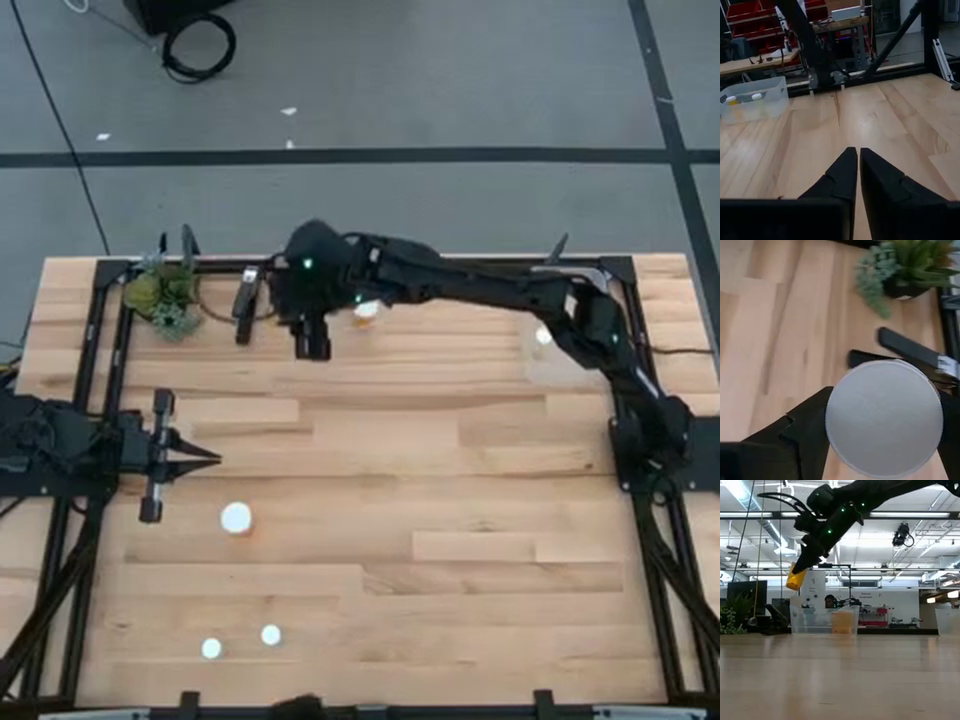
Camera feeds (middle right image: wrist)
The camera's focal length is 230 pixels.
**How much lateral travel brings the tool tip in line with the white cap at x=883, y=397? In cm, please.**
0.3 to the left

